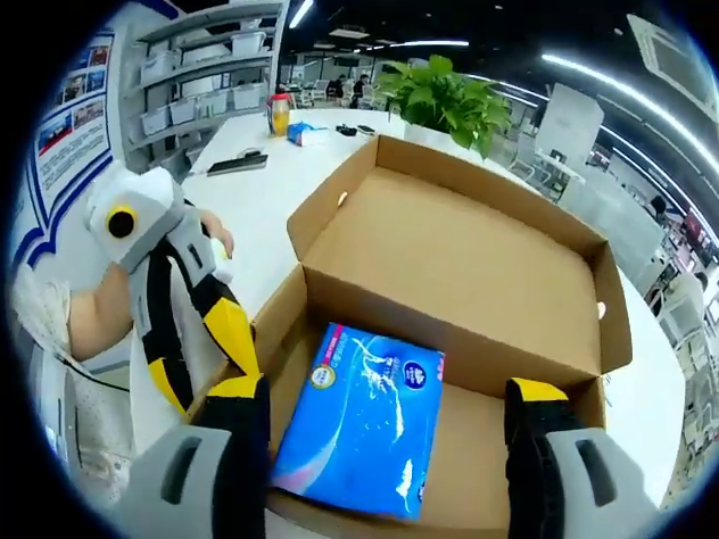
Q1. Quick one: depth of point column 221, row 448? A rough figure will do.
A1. Around 0.05 m

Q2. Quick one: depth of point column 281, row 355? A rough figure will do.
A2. Around 0.19 m

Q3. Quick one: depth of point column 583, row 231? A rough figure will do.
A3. Around 0.18 m

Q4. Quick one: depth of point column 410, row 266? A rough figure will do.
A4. Around 0.18 m

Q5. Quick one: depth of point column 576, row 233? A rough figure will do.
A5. Around 0.19 m

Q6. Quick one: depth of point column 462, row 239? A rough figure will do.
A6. Around 0.20 m

